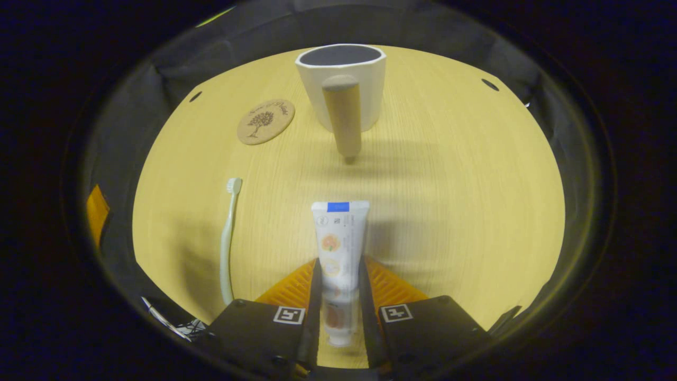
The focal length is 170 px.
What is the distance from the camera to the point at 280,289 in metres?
0.091

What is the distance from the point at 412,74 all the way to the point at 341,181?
252mm

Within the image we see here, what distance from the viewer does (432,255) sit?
0.131m

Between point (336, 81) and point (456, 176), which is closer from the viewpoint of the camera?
point (336, 81)

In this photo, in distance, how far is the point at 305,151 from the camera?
174 millimetres

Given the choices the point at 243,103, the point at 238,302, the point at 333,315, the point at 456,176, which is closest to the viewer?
the point at 238,302

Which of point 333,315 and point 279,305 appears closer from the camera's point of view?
point 279,305

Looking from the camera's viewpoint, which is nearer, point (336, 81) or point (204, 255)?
point (336, 81)

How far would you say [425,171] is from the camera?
0.153m

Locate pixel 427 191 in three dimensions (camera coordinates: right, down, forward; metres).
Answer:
(0.084, -0.004, 0.148)

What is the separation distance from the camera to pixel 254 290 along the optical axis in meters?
0.139

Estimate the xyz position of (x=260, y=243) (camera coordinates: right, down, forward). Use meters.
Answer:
(-0.080, 0.056, 0.152)

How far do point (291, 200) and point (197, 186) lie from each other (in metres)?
0.162

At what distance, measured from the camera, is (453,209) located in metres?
0.139

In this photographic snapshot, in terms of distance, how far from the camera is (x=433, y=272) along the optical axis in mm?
126

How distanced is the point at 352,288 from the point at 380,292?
0.033m

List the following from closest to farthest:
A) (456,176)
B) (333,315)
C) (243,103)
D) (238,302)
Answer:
(238,302) < (333,315) < (456,176) < (243,103)

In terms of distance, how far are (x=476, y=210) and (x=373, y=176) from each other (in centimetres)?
12.0

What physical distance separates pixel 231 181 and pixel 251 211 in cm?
4.7

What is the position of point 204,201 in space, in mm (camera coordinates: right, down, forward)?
(-179, 10, 173)

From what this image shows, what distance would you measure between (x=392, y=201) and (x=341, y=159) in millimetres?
69

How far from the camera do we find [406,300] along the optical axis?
0.074 m

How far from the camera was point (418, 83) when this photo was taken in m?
0.190
